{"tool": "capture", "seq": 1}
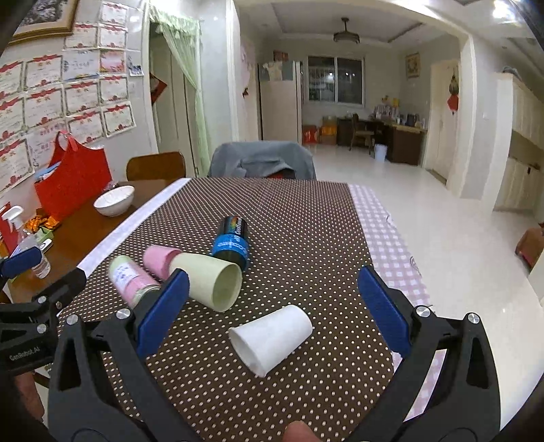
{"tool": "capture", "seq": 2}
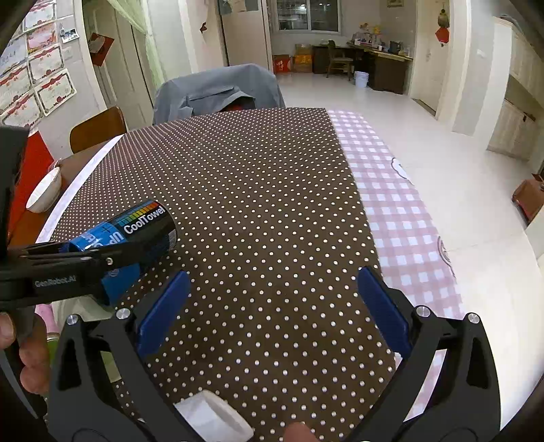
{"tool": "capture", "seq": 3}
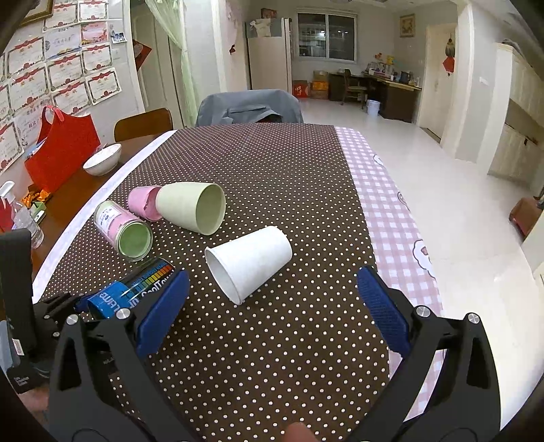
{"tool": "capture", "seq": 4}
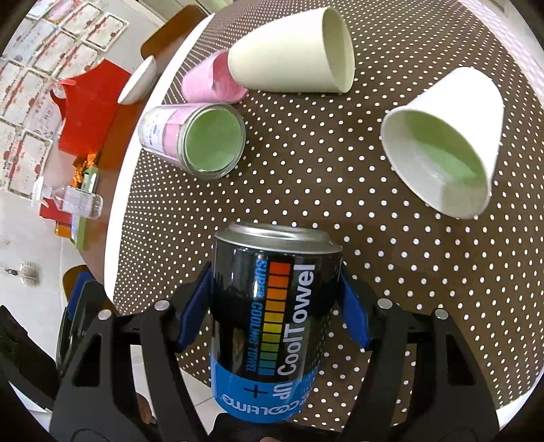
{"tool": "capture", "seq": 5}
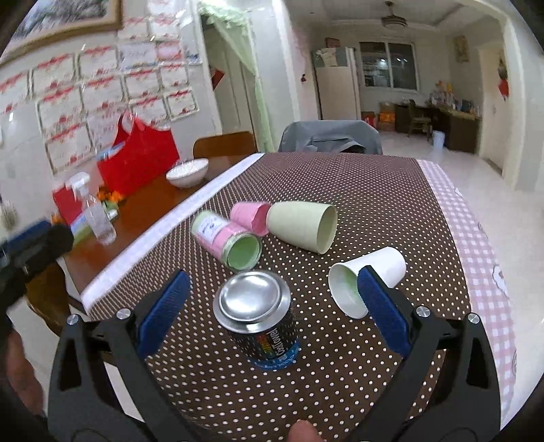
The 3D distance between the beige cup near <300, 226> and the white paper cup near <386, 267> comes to 0.140m.
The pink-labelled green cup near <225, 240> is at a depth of 0.304m.
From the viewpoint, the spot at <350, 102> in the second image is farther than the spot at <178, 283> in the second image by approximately 2.254m.
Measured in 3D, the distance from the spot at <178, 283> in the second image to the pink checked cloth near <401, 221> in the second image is 0.249m.
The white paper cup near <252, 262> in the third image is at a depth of 0.214m.
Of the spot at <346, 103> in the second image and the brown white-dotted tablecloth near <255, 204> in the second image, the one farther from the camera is the spot at <346, 103> in the second image.
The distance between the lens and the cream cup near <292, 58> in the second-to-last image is 0.125m.
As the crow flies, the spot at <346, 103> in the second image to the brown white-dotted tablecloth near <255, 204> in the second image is 2.652m.
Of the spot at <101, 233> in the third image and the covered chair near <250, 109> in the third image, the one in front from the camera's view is the spot at <101, 233> in the third image.
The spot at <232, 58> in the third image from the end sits 2.139m from the camera.
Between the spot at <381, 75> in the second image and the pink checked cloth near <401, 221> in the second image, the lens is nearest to the pink checked cloth near <401, 221> in the second image.
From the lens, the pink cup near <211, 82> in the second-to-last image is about 0.184m away.
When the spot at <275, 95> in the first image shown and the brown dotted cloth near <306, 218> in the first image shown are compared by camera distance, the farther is the spot at <275, 95> in the first image shown.
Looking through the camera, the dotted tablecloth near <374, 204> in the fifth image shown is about 0.424m away.
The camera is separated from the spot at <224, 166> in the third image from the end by 0.482m.
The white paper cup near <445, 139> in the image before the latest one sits 0.101m from the camera.
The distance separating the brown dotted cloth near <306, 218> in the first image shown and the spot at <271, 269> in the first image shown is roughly 0.195m.
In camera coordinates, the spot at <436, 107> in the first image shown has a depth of 2.540m.
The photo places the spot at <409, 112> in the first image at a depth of 3.405m.
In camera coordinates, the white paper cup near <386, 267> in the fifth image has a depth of 0.215m.
